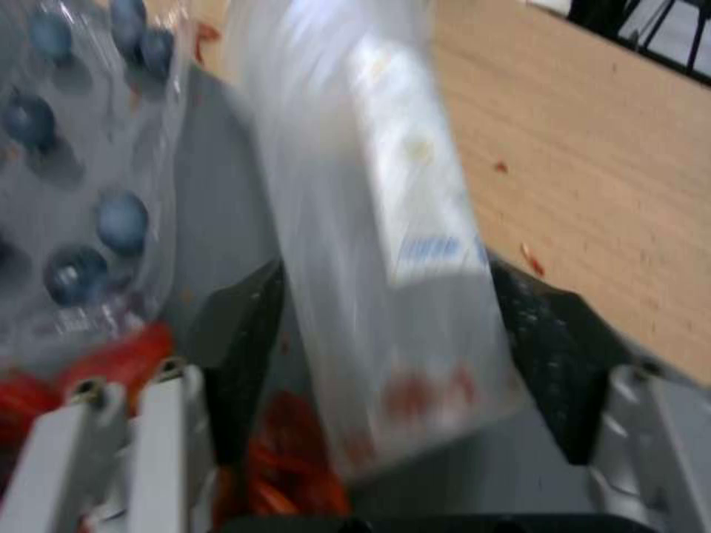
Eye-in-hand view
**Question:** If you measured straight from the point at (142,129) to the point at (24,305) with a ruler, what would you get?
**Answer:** 2.9 inches

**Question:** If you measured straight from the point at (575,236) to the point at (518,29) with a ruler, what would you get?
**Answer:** 6.6 inches

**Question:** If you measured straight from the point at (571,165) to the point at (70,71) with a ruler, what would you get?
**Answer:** 10.9 inches

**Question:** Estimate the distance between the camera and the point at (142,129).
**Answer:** 6.6 inches

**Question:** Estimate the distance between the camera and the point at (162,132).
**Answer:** 6.7 inches

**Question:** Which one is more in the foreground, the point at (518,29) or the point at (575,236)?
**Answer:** The point at (575,236)

